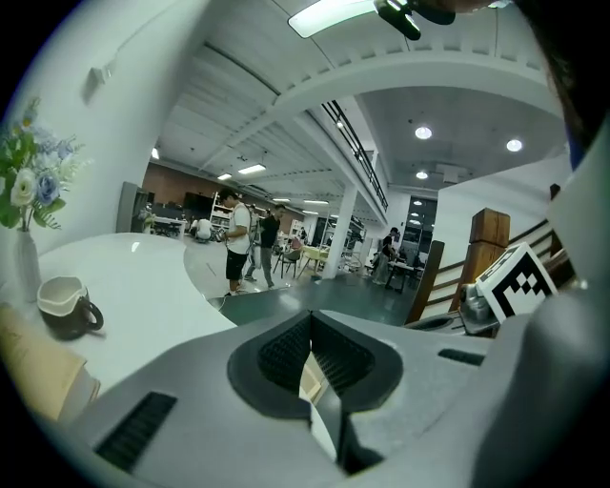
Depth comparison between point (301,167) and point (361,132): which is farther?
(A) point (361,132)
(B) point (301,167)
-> A
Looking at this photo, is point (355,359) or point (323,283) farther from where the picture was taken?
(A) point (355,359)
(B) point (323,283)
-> B
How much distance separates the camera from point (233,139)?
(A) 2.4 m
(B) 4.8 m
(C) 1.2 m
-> A
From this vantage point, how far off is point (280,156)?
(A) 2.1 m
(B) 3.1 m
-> B
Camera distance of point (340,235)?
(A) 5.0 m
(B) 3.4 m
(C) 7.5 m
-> B
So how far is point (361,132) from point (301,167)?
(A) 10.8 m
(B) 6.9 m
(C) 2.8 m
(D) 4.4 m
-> C
